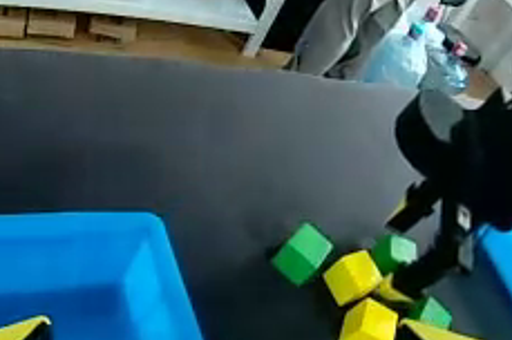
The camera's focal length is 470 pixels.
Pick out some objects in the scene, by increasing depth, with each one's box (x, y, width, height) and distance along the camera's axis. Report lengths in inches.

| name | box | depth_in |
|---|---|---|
| green cube | [273, 224, 60, 62] | 13.2 |
| yellow cube | [324, 251, 58, 55] | 13.3 |
| green cube | [407, 295, 45, 34] | 13.4 |
| green cube | [371, 233, 47, 42] | 13.9 |
| cardboard box | [27, 9, 49, 31] | 58.1 |
| cardboard box | [89, 13, 50, 32] | 62.5 |
| large water bottle | [362, 22, 65, 67] | 65.2 |

